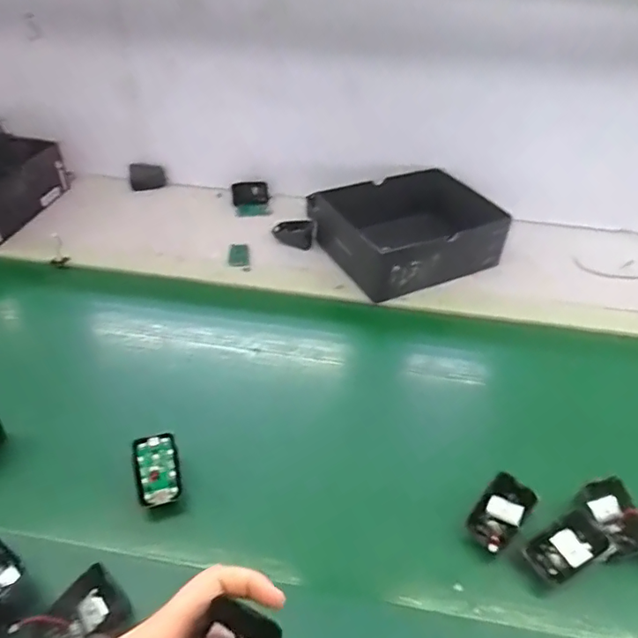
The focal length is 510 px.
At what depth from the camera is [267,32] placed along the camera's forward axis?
0.940m

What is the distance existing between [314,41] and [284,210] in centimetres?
36.5

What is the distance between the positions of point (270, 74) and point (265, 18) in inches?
5.13

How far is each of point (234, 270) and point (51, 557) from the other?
46.5cm

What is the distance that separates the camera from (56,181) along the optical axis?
98.4 centimetres

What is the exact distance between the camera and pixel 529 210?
0.968 meters

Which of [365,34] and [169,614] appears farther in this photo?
[365,34]

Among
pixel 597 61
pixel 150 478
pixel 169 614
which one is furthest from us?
pixel 597 61

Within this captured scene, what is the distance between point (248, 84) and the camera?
103.5 centimetres

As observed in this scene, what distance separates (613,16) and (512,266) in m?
0.418

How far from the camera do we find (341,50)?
105.4 cm

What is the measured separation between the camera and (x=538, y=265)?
80.9 centimetres

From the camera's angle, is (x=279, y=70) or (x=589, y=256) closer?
(x=589, y=256)

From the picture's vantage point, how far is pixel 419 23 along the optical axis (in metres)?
1.077

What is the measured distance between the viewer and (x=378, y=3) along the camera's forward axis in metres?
1.002

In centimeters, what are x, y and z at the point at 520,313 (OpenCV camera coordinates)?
(28.9, -0.8, 73.6)

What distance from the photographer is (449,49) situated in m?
1.138

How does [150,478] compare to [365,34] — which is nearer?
[150,478]

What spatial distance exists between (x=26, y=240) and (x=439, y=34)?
92.5 cm

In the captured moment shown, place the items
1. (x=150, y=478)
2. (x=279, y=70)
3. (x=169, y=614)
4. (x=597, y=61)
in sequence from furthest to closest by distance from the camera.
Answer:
(x=279, y=70) → (x=597, y=61) → (x=150, y=478) → (x=169, y=614)

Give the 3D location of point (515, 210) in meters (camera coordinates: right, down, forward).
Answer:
(0.373, -0.206, 0.972)

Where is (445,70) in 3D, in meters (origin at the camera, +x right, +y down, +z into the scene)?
(0.294, -0.576, 1.191)

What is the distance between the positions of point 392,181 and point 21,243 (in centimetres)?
61.0
